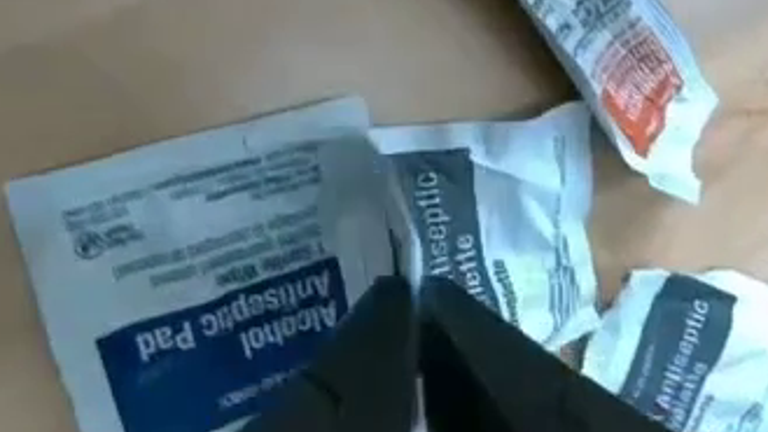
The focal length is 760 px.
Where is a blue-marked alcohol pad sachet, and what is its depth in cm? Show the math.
Pixel: (204, 241)
Endpoints: (49, 335), (388, 247)
Apparent span = sqrt((388 - 49)^2 + (335 - 247)^2) = 350 px
Real span: about 4.8 cm
Distance from the camera = focal length * real span / apparent span = 760 * 4.8 / 350 = 10.4 cm
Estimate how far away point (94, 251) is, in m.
0.097
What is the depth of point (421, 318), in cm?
9.3
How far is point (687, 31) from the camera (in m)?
0.139
